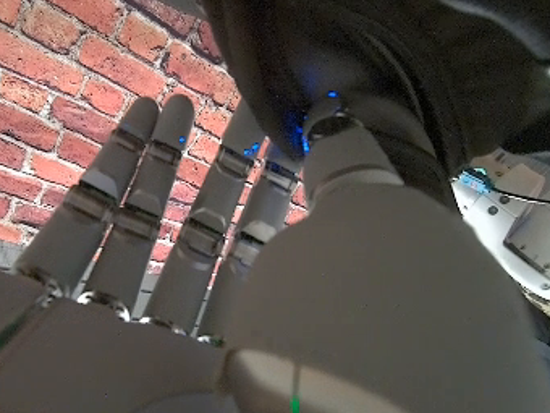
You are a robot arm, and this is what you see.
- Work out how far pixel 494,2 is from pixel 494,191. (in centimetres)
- roughly 32.7 cm
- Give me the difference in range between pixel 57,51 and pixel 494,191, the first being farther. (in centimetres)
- roughly 24.4 cm
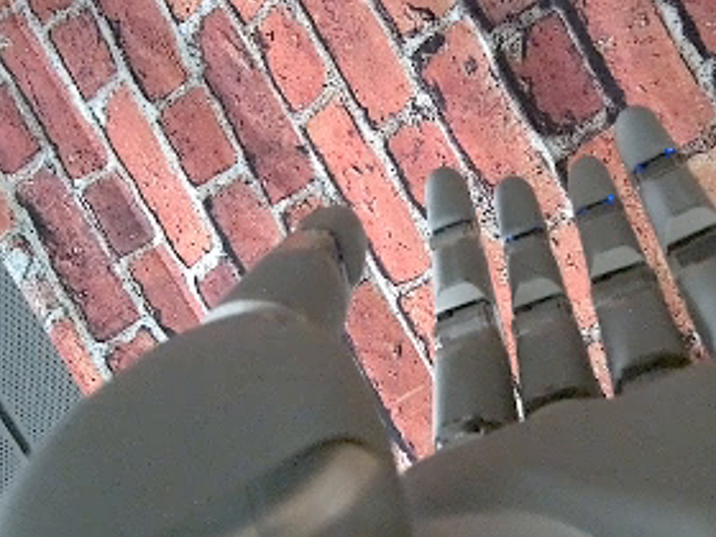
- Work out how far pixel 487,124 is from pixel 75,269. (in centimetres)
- roughly 50.0 cm
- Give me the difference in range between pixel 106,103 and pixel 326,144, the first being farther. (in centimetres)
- roughly 10.4 cm
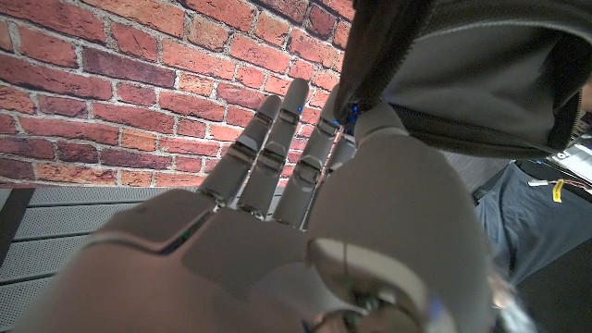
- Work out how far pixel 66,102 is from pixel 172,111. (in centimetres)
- roughly 23.3 cm
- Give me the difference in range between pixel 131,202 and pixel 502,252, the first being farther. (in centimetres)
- roughly 18.7 cm
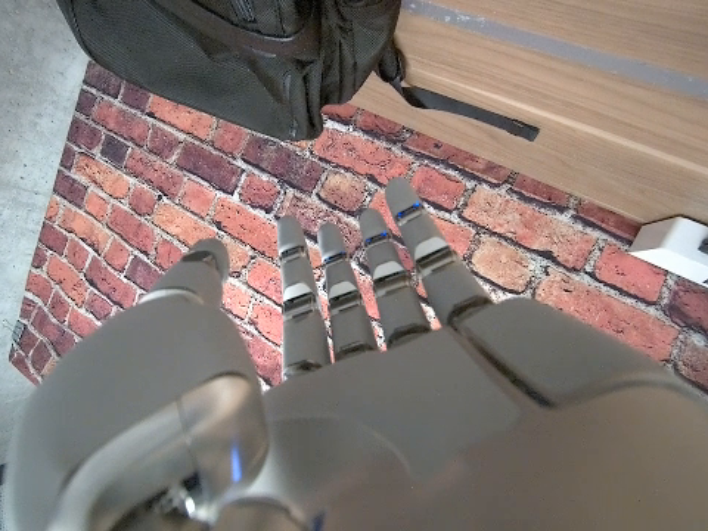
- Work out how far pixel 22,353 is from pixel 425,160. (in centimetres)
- roughly 114.1 cm
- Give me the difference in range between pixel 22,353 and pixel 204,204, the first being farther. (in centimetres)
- roughly 10.7 cm
